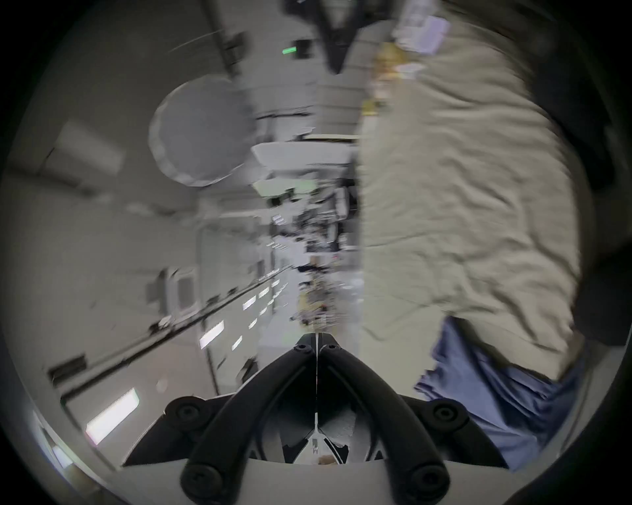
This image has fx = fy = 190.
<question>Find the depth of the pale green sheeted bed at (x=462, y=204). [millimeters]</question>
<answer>318</answer>
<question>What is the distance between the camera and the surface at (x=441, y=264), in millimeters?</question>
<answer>424</answer>
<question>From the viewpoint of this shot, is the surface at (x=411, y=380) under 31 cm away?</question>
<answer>no</answer>
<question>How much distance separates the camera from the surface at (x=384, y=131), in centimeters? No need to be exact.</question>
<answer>60</answer>
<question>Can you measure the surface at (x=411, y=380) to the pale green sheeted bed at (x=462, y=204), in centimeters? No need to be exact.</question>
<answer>68</answer>
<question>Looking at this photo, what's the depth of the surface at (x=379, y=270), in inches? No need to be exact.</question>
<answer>40</answer>
